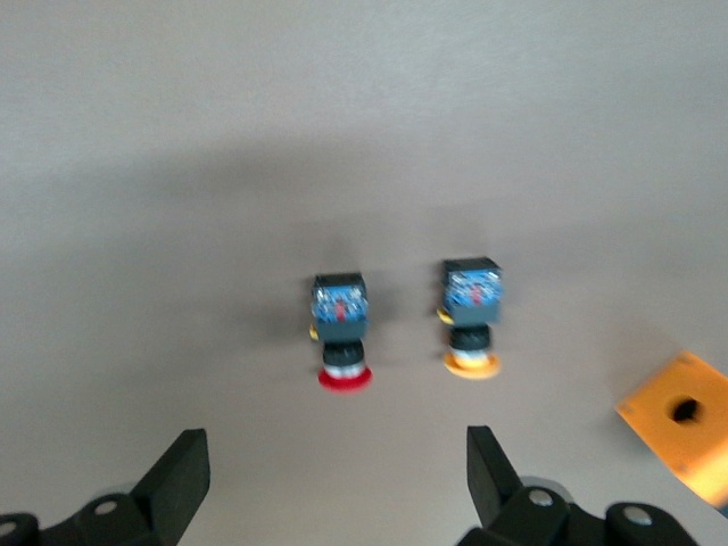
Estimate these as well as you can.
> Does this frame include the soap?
no
> Locate a red button and estimate the distance from the camera (centimetres).
(341, 330), 29 centimeters
